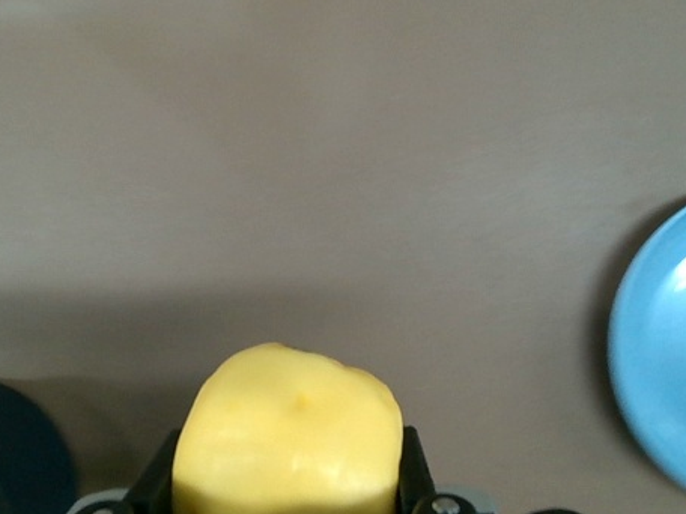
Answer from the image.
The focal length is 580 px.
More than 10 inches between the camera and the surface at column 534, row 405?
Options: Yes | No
Yes
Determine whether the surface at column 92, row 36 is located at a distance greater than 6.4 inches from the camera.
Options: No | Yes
Yes
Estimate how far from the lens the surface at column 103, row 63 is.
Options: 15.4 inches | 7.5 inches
15.4 inches
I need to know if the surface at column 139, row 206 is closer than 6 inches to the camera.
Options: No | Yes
No
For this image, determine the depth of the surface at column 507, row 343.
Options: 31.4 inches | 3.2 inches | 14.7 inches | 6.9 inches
14.7 inches
